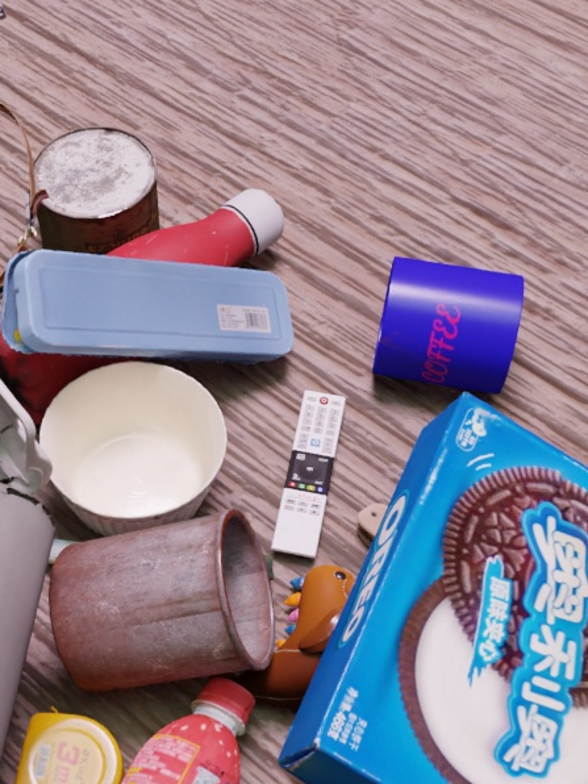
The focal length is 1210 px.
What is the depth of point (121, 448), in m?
0.73
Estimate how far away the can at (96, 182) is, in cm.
87.5
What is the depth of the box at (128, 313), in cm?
78.3
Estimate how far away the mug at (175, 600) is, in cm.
69.5
